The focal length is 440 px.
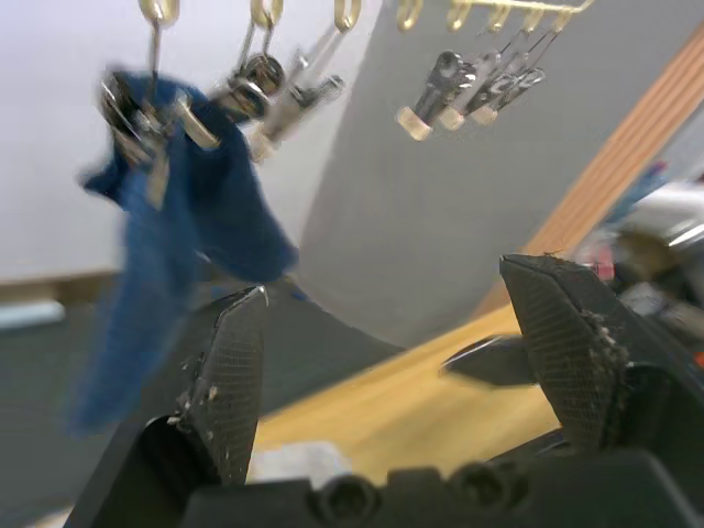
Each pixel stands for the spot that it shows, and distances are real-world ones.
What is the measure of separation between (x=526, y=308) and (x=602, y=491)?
4.8 centimetres

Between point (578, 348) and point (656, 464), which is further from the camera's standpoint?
point (578, 348)

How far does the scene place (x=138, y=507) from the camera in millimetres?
61

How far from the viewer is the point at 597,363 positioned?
0.07 metres

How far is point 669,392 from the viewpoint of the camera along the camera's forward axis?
0.06m

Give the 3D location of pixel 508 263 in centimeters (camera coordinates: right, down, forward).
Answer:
(3.9, 0.1, 10.7)

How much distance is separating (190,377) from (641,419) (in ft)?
0.22

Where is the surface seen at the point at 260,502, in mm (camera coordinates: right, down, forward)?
(-12, 31, 55)

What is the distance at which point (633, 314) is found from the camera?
7.1 centimetres

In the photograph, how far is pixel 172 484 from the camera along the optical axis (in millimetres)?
65

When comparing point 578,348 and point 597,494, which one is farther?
point 578,348

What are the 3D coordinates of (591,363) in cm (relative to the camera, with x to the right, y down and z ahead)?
(3.8, 1.7, 6.9)

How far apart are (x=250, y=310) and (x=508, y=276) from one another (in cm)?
6.2

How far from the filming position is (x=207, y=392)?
67mm

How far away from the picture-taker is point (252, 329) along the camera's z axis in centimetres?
9.0

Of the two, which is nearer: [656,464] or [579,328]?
[656,464]

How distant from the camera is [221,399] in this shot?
0.07 metres

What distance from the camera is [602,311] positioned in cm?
7.1

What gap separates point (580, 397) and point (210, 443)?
0.06 m

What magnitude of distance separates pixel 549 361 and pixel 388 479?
4.1 centimetres
